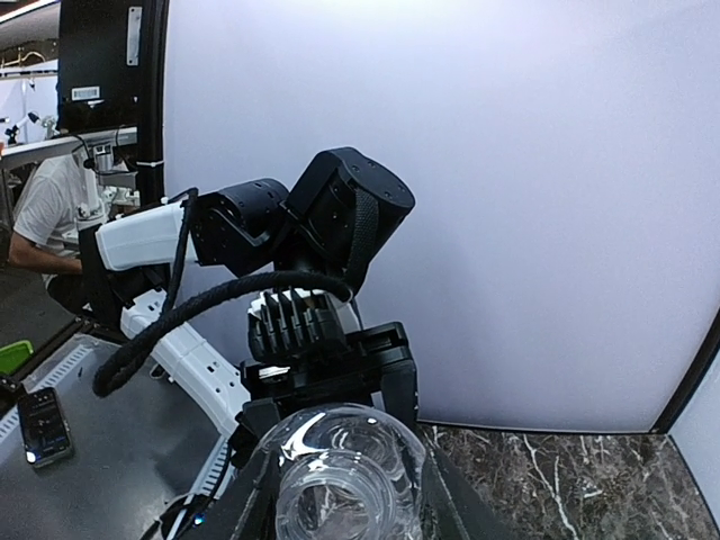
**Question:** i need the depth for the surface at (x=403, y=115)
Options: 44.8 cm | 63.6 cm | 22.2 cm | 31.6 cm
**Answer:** 44.8 cm

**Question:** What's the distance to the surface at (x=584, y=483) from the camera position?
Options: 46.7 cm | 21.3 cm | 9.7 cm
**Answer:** 46.7 cm

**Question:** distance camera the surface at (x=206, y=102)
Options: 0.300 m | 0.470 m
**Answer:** 0.470 m

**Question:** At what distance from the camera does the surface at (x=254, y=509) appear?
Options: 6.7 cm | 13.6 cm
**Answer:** 6.7 cm

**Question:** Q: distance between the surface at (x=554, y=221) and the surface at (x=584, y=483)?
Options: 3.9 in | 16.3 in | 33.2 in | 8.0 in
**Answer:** 16.3 in

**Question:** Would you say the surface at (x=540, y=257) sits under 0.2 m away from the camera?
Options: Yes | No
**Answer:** No

